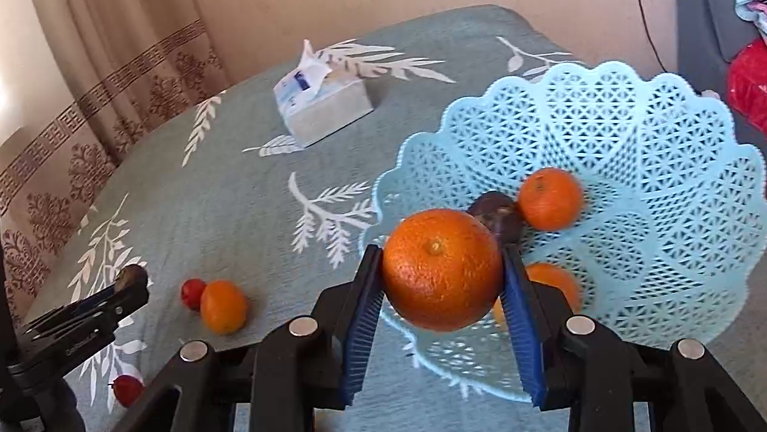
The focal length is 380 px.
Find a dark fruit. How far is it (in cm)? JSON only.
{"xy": [495, 209], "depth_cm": 20.9}
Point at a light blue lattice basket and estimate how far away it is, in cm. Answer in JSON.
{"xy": [671, 234], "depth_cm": 17.9}
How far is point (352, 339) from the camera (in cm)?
7.7
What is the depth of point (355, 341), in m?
0.080
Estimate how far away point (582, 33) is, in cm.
124.6
